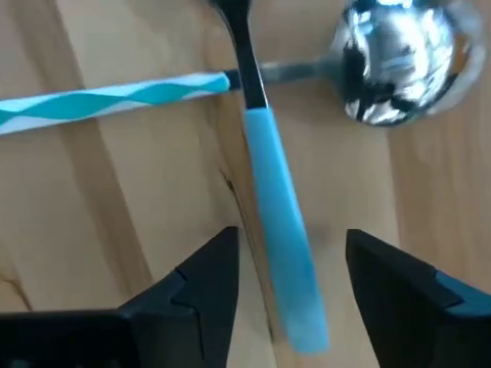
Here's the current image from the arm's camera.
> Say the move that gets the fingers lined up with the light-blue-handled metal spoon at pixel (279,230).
8 mm left, 7 mm up.
